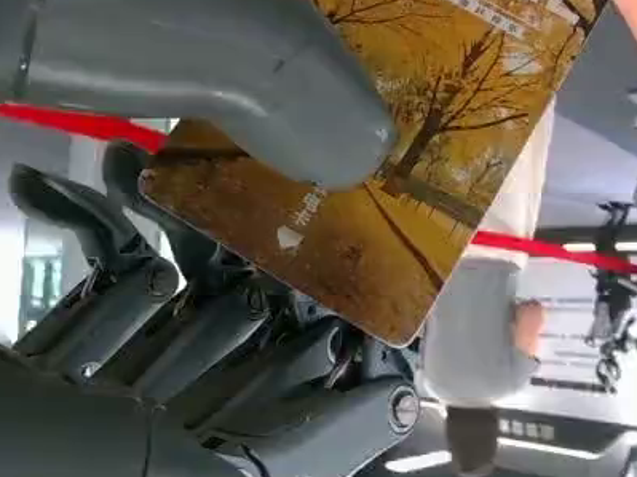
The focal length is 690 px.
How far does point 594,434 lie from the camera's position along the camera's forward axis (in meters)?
6.634

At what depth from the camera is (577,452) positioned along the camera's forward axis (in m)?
6.734

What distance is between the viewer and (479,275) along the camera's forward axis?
2.274 meters

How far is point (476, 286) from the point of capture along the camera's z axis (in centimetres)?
226.7

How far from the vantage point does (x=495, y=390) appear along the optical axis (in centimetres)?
223.9

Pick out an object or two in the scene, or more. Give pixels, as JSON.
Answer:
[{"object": "card", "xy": [468, 85]}]

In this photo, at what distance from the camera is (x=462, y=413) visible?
239.3cm
